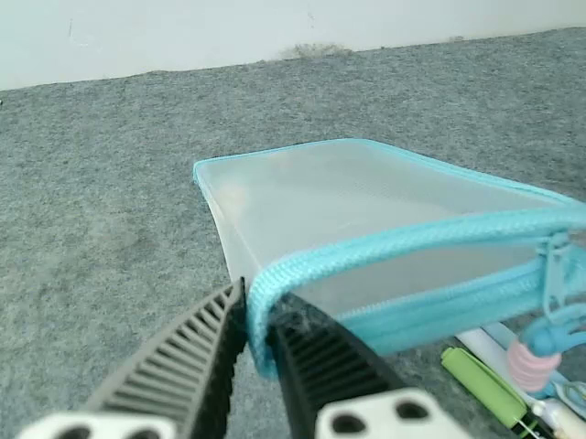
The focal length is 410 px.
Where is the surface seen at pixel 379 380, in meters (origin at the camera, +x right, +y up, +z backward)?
(0.018, -0.033, -0.086)

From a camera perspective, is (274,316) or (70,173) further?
(70,173)

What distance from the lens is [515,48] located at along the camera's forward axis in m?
0.457

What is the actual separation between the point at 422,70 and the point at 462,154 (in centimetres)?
14.1

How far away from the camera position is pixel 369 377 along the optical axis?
8.8 centimetres

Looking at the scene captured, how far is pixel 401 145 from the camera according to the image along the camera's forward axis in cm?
35.8

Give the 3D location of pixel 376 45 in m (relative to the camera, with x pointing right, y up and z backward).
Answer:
(0.098, 0.203, -0.477)

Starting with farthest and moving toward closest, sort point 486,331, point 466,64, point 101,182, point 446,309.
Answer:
point 466,64, point 101,182, point 486,331, point 446,309

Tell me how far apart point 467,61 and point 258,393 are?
405 mm

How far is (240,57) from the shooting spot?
467 mm

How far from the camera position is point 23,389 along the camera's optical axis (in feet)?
0.747

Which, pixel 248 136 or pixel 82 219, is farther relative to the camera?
pixel 248 136

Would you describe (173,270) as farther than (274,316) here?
Yes

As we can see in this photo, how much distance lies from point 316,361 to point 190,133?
0.332 m

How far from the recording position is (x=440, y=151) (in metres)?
0.349

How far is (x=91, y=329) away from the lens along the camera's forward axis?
251 mm

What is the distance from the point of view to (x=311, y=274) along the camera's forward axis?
110mm

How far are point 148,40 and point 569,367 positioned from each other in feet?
1.500

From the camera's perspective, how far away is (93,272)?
0.282 meters

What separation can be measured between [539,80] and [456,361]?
33.2cm

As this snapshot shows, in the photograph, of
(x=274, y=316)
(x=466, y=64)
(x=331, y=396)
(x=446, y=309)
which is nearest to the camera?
(x=331, y=396)

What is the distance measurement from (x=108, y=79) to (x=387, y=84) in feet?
1.011

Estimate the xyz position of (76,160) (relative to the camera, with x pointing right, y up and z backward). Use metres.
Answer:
(-0.191, 0.054, -0.369)
